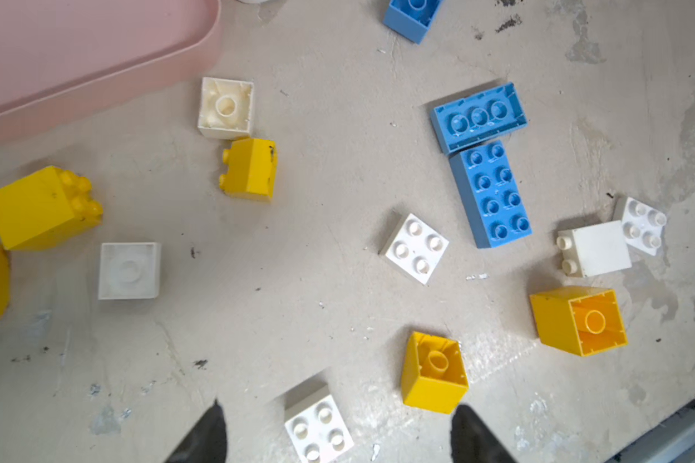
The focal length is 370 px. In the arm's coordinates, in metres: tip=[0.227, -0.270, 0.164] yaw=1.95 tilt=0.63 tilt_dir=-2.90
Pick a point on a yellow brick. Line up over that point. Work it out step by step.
Yellow brick: at (434, 371)
Going straight down, the gripper lands at: (309, 330)
Gap right in the image ≈ 0.075 m
Gap up in the image ≈ -0.021 m
Image right, in the arm's axes = (cos(yaw), sin(yaw)) = (cos(1.95), sin(1.95)) = (-0.370, 0.929)
Image up, in the arm's axes = (-sin(yaw), cos(yaw)) = (-0.929, -0.370)
Move = gap right * image right + gap up * image up = 0.075 * (-0.370, 0.929) + (-0.021) * (-0.929, -0.370) = (-0.008, 0.077) m
Goal = tip + move = (0.227, -0.270) + (-0.008, 0.077) = (0.219, -0.193) m
Distance to move = sqrt((-0.008)^2 + 0.077^2) = 0.077 m
Lined up before moving (within 0.02 m)? 0.077 >= 0.02, so no
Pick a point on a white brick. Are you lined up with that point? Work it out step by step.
White brick: at (319, 428)
Going straight down, the gripper lands at: (309, 330)
Gap right in the image ≈ 0.006 m
Gap up in the image ≈ -0.051 m
Image right, in the arm's axes = (cos(yaw), sin(yaw)) = (cos(1.95), sin(1.95)) = (-0.370, 0.929)
Image up, in the arm's axes = (-sin(yaw), cos(yaw)) = (-0.929, -0.370)
Move = gap right * image right + gap up * image up = 0.006 * (-0.370, 0.929) + (-0.051) * (-0.929, -0.370) = (0.045, 0.024) m
Goal = tip + move = (0.227, -0.270) + (0.045, 0.024) = (0.272, -0.246) m
Distance to move = sqrt(0.045^2 + 0.024^2) = 0.051 m
Lined up (within 0.02 m)? 0.051 >= 0.02, so no
